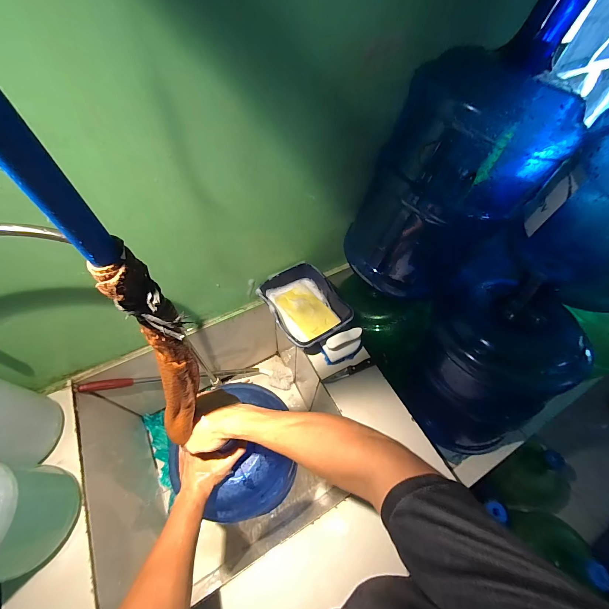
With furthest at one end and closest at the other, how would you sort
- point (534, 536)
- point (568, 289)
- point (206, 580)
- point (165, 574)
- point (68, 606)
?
point (534, 536) > point (206, 580) > point (568, 289) > point (68, 606) > point (165, 574)

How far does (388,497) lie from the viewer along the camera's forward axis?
277mm

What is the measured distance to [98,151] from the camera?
338 millimetres

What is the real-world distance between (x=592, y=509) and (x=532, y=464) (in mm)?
605

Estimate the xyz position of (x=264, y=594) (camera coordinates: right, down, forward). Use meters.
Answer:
(-0.066, 0.473, 0.459)

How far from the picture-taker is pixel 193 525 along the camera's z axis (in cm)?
41.0

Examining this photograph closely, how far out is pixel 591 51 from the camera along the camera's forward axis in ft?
2.86

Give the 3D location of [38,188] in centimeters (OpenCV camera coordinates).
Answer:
(-12.8, -5.6, 13.6)

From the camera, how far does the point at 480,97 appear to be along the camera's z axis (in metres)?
0.41

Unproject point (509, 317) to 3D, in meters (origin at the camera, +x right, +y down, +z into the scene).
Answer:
(0.360, 0.023, 0.492)

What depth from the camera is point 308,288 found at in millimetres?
736

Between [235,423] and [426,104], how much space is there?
0.56 meters

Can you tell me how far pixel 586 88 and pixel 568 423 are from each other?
1409 millimetres

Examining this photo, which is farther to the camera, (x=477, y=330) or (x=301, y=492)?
(x=301, y=492)

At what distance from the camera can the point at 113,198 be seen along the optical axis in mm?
377

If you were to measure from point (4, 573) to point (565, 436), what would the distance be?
6.294 feet

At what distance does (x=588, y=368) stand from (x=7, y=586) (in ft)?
3.31

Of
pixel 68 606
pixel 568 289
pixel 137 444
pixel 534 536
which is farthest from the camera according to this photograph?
pixel 534 536

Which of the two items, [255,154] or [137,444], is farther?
[137,444]

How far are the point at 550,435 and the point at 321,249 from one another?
1472 millimetres

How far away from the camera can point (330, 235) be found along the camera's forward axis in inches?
27.46

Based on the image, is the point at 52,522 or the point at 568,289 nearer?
the point at 52,522

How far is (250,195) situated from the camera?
512 mm
